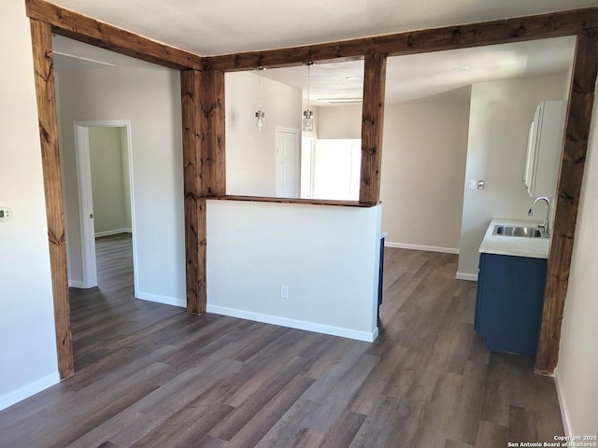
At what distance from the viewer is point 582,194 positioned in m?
2.76

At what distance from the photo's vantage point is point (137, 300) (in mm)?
4762

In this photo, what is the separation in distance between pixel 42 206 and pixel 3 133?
0.51 m

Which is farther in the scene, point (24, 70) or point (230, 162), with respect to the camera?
point (230, 162)

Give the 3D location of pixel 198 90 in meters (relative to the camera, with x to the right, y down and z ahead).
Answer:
(-0.99, -1.32, 4.04)

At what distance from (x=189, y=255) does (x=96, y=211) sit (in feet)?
16.9

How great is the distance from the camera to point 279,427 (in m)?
2.47

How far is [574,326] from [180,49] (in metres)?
3.78

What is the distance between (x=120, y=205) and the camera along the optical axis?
8.95m

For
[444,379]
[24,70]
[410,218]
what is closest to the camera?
[24,70]

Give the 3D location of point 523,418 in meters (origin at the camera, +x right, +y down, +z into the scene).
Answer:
(1.40, 1.21, 2.55)

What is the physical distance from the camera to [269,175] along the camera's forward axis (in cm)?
555

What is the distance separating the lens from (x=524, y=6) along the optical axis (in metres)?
2.64

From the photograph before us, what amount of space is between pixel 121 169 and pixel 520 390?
846cm

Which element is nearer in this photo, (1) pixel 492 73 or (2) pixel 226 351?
(2) pixel 226 351

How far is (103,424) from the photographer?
247cm

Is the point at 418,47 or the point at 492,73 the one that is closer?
the point at 418,47

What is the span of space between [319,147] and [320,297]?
199 inches

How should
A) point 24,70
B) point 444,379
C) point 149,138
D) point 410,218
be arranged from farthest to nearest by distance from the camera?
point 410,218 → point 149,138 → point 444,379 → point 24,70

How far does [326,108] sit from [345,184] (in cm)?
155

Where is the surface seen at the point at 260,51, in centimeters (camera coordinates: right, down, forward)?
(-35, -158, 374)

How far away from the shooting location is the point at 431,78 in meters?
4.98

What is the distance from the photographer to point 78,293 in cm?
501
